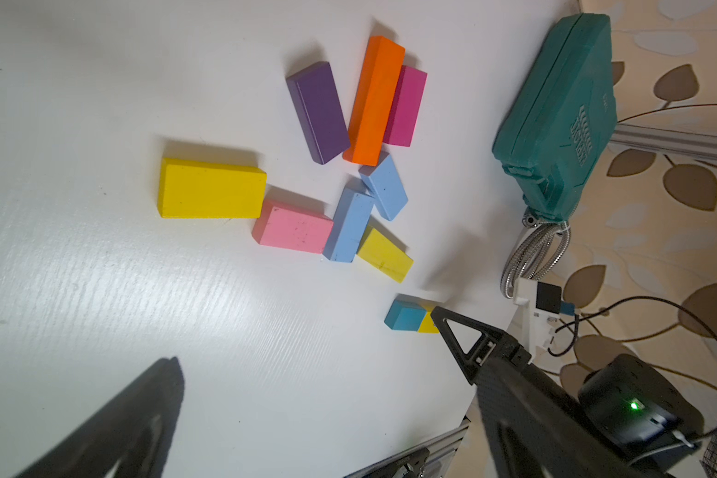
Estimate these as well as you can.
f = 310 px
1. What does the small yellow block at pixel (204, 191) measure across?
around 0.031 m
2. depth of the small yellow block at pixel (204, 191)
around 0.181 m
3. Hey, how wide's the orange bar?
around 0.030 m
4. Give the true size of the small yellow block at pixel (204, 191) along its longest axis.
around 0.060 m
